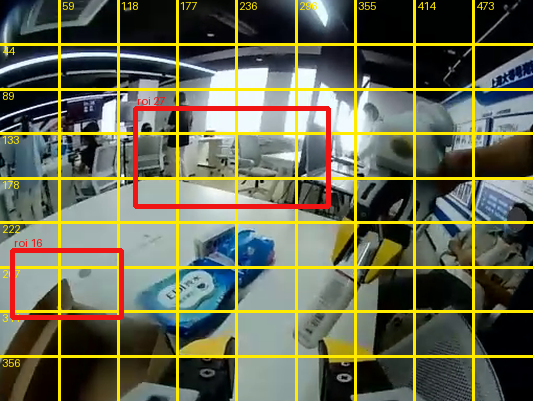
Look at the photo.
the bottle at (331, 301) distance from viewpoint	17.9 centimeters
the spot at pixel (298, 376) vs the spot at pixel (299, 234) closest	The spot at pixel (298, 376)
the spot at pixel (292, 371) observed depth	23.8 centimeters
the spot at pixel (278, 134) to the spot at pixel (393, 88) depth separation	124.6 centimeters
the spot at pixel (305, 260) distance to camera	52.2 centimeters
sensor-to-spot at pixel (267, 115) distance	460.5 centimeters
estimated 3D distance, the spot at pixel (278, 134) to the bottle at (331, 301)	469.3 centimeters
